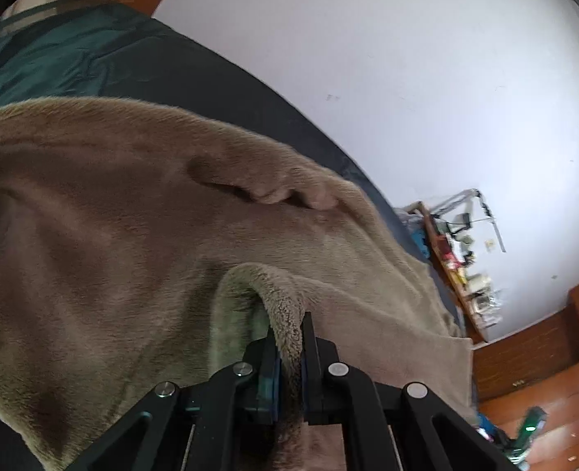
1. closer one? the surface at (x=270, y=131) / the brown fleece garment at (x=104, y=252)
The brown fleece garment at (x=104, y=252)
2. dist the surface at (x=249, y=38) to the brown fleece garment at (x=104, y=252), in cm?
153.7 cm
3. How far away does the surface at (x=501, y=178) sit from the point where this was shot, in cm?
132.0 cm
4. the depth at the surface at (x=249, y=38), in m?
1.109 m
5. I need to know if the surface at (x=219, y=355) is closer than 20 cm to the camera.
Yes
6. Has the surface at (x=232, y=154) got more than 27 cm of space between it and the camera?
No
